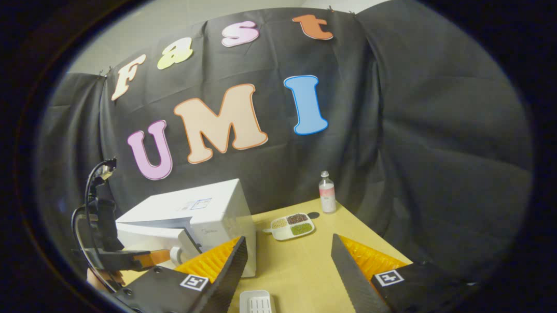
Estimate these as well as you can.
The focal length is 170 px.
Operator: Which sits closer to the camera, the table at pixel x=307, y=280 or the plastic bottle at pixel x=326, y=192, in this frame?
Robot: The table
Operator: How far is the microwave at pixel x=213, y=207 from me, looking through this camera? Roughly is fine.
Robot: Approximately 0.35 m
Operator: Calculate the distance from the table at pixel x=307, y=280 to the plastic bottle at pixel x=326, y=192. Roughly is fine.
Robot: Approximately 0.37 m
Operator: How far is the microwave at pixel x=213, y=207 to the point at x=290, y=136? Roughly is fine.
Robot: Approximately 0.47 m
